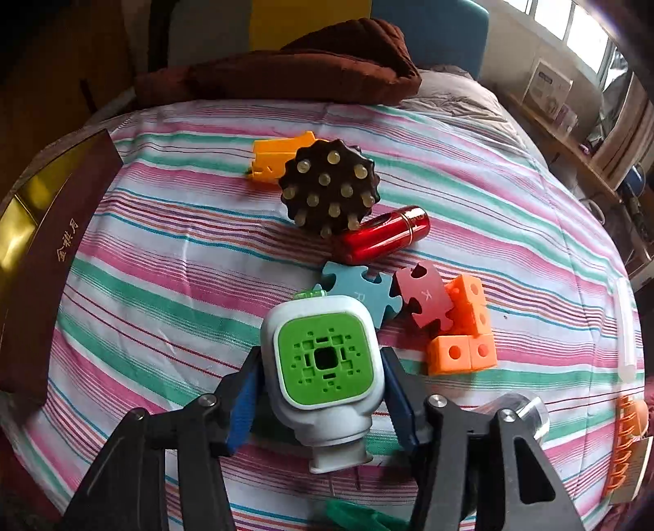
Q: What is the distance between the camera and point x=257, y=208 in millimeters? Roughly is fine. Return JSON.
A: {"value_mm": 178}
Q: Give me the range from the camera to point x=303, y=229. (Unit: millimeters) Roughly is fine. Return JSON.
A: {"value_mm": 172}
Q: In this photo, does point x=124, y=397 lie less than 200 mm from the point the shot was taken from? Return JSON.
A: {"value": true}
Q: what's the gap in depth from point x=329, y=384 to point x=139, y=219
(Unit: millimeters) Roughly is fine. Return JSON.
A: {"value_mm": 74}
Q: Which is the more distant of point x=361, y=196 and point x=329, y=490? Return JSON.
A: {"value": "point x=361, y=196"}
